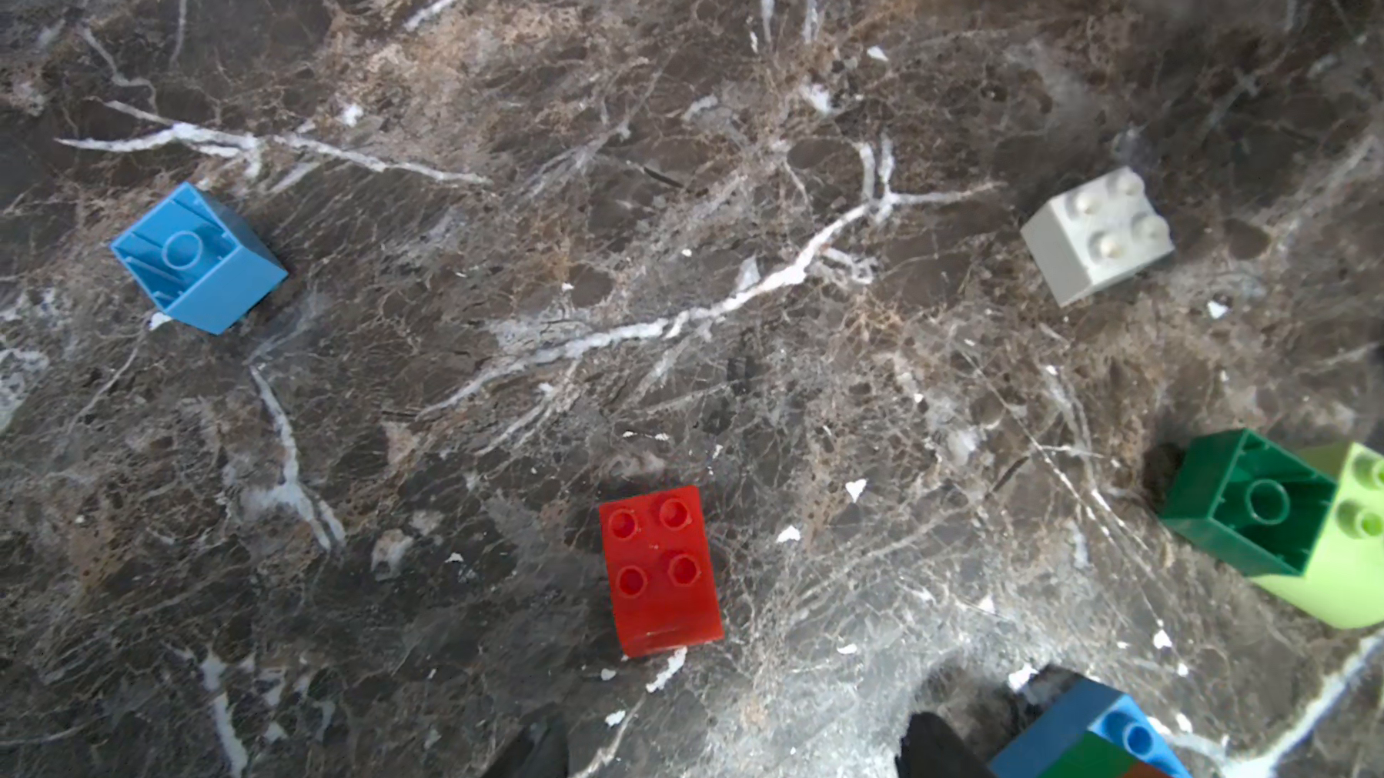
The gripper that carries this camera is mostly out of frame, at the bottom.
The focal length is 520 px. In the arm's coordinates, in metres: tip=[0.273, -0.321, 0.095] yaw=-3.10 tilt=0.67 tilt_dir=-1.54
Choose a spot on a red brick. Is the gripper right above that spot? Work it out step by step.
Red brick: at (660, 567)
Going straight down, the gripper lands at: (724, 653)
Gap right in the picture ≈ -0.019 m
Gap up in the picture ≈ 0.027 m
Picture right, in the arm's axes = (cos(yaw), sin(yaw)) = (cos(-3.10), sin(-3.10)) = (-0.999, -0.042)
Picture up, in the arm's axes = (-sin(yaw), cos(yaw)) = (0.042, -0.999)
Move = gap right × picture right + gap up × picture up = -0.019 × (-0.999, -0.042) + 0.027 × (0.042, -0.999) = (0.020, -0.026) m
New position = tip + move = (0.273, -0.321) + (0.020, -0.026) = (0.293, -0.347) m
Length of the move = √(0.020² + (-0.026)²) = 0.033 m
Lined up (within 0.02 m)? 0.033 ≥ 0.02, so no
